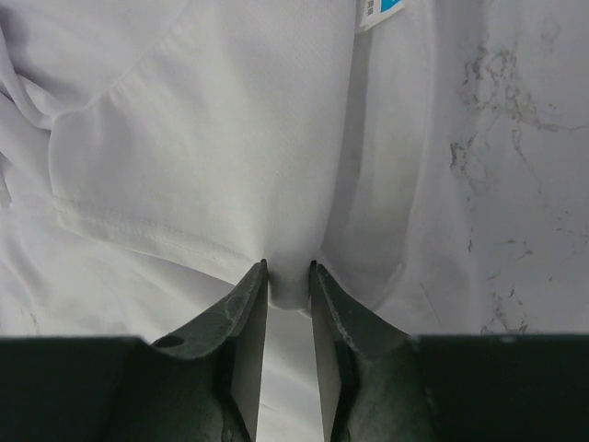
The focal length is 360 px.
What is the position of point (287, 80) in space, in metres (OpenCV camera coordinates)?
(-0.002, -0.055, 0.141)

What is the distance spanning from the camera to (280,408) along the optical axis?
19.6 centimetres

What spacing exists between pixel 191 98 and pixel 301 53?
6.1cm

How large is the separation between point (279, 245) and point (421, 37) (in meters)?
0.094

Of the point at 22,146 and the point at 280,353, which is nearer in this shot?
the point at 280,353

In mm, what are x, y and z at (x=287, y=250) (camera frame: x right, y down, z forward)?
(-2, 12, 154)

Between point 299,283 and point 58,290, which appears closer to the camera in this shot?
point 299,283

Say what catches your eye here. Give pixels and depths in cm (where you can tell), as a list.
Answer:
- blue-and-white label [379, 12]
- white cloth [202, 138]: 17.1 cm

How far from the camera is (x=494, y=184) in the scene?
0.119 meters

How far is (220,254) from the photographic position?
18.1cm

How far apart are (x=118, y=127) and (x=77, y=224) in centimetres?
6.2

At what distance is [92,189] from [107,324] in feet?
0.403

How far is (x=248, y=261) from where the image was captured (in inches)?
6.75

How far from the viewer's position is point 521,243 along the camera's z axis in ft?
0.393

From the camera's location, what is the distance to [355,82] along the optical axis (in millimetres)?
132

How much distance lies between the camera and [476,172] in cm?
12.1

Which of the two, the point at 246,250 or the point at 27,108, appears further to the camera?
the point at 27,108

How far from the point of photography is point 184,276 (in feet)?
0.660
